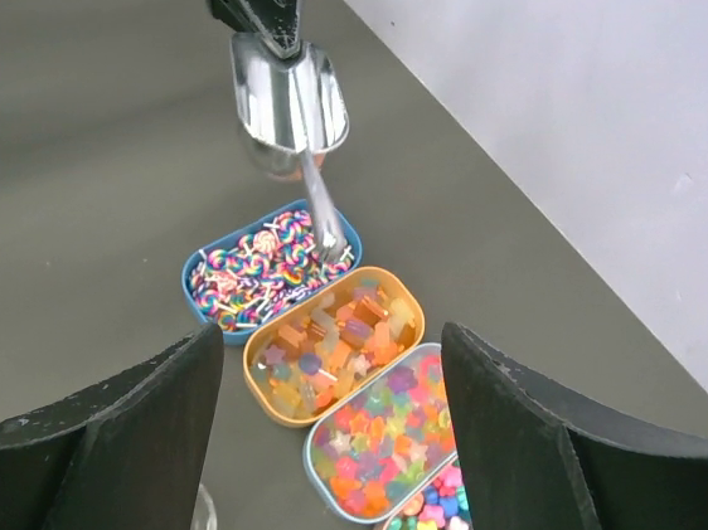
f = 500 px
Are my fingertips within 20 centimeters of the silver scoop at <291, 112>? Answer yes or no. Yes.
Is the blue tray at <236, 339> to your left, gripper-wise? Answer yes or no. Yes.
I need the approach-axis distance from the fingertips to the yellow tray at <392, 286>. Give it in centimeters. Depth-wise, along the approach, the yellow tray at <392, 286> lies in front of the fingers by 25.0 centimeters.
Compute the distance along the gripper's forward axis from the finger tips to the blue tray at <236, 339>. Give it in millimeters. Measured along the approach axis, the fingertips are short of the blue tray at <236, 339> by 179 millimeters.
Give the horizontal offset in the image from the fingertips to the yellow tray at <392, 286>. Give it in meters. Centering the tool tip on the yellow tray at <392, 286> calls for a sideways translation of 0.057 meters to the right.
